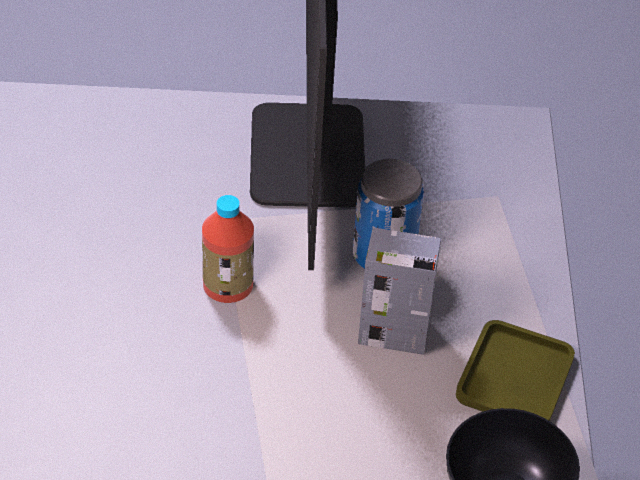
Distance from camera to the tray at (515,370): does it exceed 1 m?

yes

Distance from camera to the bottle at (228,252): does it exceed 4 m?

no

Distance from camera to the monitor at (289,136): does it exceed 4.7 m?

no

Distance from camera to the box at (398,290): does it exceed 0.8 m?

yes

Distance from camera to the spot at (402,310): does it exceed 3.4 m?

no

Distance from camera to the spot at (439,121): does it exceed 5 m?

no

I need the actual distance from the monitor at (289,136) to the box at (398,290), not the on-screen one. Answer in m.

Straight-line distance, the monitor at (289,136) to the box at (398,290): 0.44 m.

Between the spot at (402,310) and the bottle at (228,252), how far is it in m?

The spot at (402,310) lies at a distance from the bottle at (228,252) of about 0.24 m.

